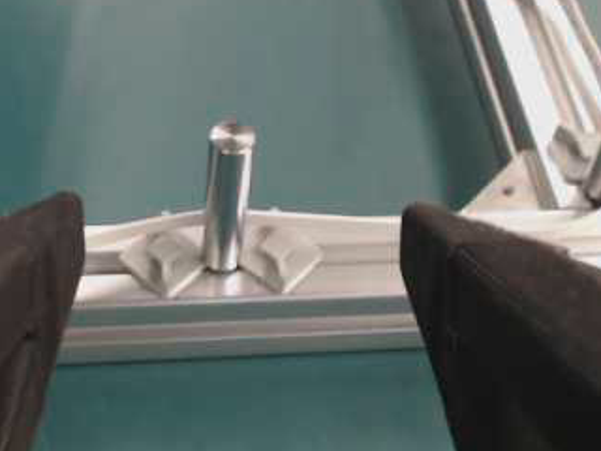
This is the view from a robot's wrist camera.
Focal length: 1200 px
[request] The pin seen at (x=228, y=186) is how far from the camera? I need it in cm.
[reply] 32.7 centimetres
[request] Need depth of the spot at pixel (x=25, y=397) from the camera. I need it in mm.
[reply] 137 millimetres
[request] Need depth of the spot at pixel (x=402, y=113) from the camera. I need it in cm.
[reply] 44.9 centimetres
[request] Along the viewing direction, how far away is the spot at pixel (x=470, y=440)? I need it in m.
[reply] 0.142 metres
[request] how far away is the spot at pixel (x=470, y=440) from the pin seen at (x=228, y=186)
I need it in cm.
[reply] 19.2 centimetres
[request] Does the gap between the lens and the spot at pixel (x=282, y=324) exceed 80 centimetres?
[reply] No
